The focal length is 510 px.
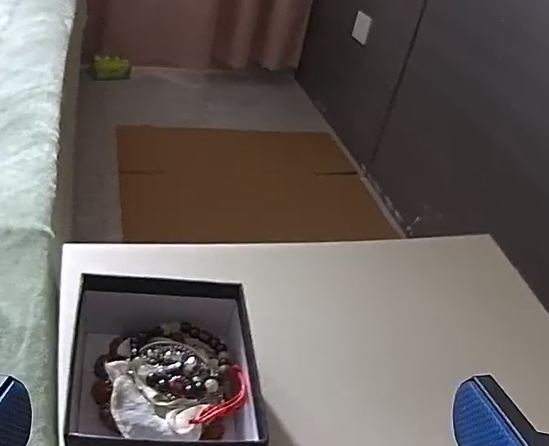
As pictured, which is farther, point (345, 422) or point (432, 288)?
point (432, 288)

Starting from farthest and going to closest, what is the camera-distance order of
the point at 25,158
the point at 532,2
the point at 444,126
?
the point at 444,126 > the point at 532,2 > the point at 25,158

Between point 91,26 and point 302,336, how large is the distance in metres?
1.548

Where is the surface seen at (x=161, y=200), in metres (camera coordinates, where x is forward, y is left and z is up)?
(1.190, 0.270, 0.054)

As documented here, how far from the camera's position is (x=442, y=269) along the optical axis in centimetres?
47.7

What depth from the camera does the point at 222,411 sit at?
0.265 meters

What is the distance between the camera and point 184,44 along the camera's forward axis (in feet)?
5.469

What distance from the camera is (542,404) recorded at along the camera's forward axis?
1.192 ft

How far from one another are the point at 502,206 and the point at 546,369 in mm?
628

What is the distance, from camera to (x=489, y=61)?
971 millimetres

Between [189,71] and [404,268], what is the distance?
5.010 feet

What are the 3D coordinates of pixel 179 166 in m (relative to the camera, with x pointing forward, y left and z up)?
(1.317, 0.250, 0.149)

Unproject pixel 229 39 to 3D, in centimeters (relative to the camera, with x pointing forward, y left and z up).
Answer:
(171.3, 15.4, 65.2)

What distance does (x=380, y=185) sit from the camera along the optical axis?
139.3 centimetres

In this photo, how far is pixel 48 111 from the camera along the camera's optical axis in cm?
57.2

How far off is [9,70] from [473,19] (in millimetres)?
931

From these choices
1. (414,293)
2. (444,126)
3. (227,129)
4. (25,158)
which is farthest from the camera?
(227,129)

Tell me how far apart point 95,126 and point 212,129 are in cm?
35.1

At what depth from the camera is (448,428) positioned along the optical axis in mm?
335

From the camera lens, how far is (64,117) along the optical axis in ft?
2.085

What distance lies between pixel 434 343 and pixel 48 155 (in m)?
0.429

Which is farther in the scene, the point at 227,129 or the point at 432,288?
the point at 227,129

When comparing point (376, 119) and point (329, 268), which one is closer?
point (329, 268)
